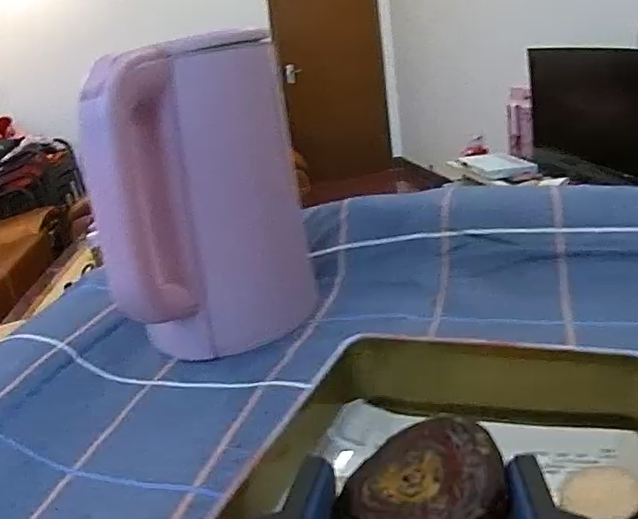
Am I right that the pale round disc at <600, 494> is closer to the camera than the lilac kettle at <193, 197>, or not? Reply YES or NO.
YES
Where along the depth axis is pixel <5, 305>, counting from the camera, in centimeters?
approx. 224.9cm
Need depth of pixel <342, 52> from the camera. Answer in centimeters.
approx. 416.2cm
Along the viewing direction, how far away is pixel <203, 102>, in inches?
approx. 12.6in
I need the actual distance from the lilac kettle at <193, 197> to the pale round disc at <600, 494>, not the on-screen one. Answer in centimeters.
approx. 27.7cm
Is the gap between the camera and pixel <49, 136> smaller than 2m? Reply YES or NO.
NO
